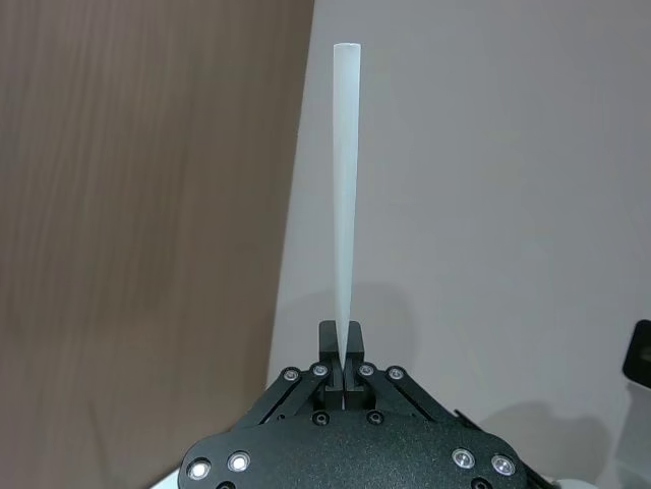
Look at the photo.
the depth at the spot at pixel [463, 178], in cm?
64.8 cm.
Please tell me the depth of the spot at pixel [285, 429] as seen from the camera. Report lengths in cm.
9.3 cm.
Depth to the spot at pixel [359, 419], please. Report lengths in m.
0.095 m.
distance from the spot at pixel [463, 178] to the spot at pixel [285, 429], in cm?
62.1 cm.
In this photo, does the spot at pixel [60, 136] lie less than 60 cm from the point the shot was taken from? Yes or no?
Yes.
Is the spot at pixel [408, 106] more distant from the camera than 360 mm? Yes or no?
Yes.
